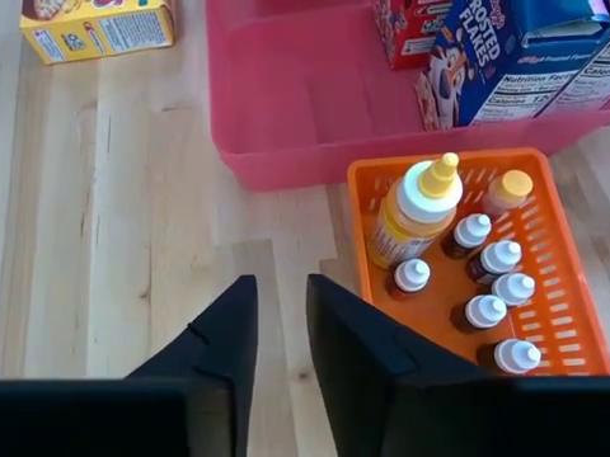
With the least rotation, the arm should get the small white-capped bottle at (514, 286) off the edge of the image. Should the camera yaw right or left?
Left
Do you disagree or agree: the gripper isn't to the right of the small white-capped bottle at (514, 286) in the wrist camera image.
Agree
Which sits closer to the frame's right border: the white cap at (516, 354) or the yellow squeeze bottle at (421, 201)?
The white cap
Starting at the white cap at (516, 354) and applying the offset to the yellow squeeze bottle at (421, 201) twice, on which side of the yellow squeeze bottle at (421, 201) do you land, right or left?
Left
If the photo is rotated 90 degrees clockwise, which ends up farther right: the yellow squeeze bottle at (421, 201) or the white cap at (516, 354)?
The yellow squeeze bottle
